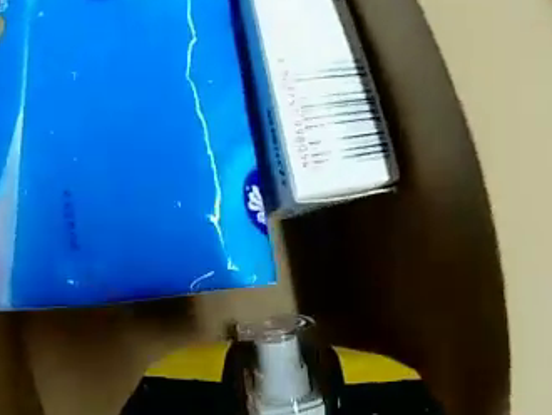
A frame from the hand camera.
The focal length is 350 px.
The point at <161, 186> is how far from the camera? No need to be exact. 8 centimeters
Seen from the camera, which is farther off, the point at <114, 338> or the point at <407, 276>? The point at <114, 338>
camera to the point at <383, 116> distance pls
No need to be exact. 9 centimeters
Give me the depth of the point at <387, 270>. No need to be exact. 10 centimeters
